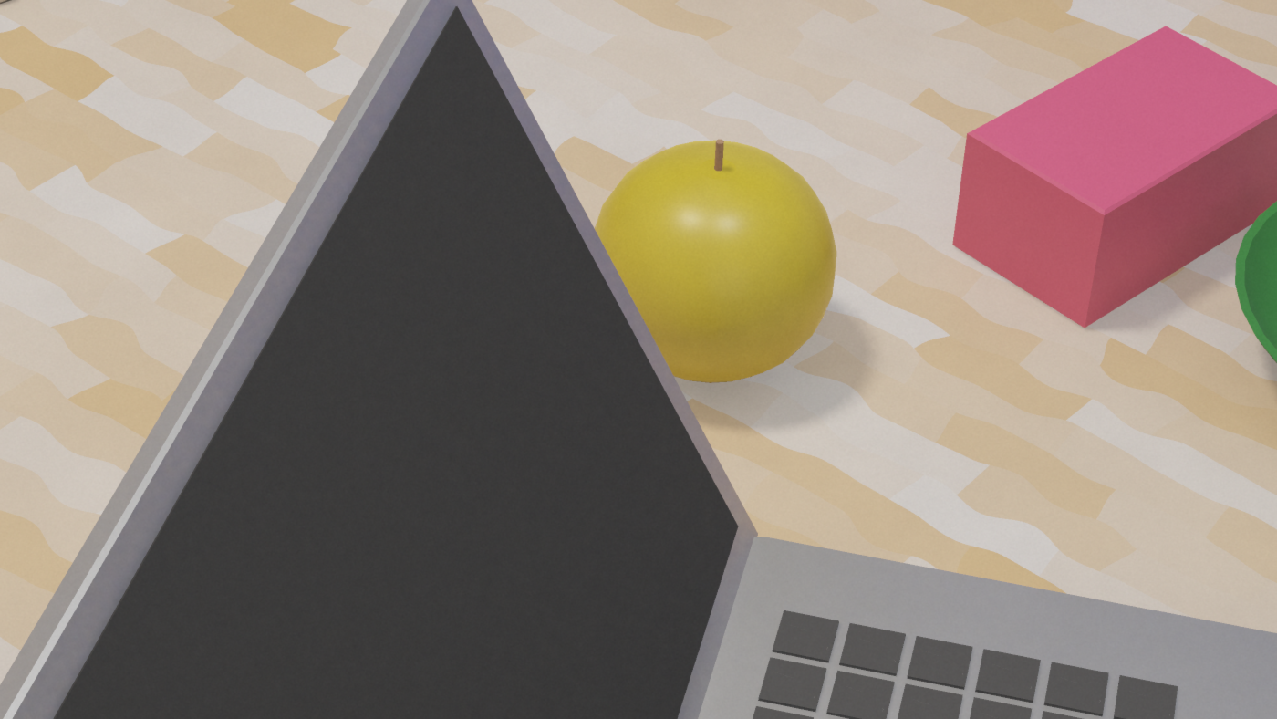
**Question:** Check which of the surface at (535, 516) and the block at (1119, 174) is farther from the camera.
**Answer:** block at (1119, 174)

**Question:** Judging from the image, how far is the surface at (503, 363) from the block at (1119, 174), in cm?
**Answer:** 28.0

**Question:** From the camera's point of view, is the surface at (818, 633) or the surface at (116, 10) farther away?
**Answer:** surface at (116, 10)

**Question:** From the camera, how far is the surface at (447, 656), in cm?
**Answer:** 60.8

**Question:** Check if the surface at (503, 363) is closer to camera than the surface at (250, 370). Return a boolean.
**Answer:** False

